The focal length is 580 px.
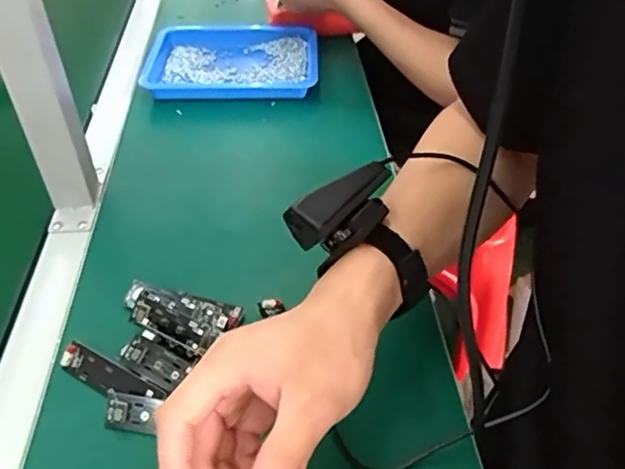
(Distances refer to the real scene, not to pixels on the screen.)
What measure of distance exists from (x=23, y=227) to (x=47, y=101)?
4.679ft

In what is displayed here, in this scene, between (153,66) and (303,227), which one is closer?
(303,227)

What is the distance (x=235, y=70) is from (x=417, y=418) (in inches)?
21.23

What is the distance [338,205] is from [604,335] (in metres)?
0.156

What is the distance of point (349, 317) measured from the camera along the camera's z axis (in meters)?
0.307

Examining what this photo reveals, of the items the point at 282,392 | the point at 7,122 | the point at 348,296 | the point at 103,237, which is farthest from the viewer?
the point at 7,122

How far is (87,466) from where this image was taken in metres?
0.372

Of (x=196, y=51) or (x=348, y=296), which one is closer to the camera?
(x=348, y=296)

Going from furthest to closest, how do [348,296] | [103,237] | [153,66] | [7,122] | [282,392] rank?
1. [7,122]
2. [153,66]
3. [103,237]
4. [348,296]
5. [282,392]

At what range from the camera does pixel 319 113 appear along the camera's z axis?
685mm

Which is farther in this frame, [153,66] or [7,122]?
[7,122]

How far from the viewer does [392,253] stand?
35.3 cm

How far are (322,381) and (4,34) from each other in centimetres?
36.6

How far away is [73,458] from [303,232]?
0.215 meters

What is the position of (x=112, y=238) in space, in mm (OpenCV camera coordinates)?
(-185, 4, 526)

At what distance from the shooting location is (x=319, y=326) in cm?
29.9

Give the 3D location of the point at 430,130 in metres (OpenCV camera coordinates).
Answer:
(0.090, -0.080, 0.453)

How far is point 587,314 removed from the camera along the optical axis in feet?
0.991

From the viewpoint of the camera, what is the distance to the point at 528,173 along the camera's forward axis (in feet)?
1.427

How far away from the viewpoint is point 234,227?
565 millimetres

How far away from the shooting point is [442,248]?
1.284ft

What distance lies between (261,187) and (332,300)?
0.985 ft

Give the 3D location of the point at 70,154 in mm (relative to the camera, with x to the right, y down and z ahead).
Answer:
(-220, -73, 518)
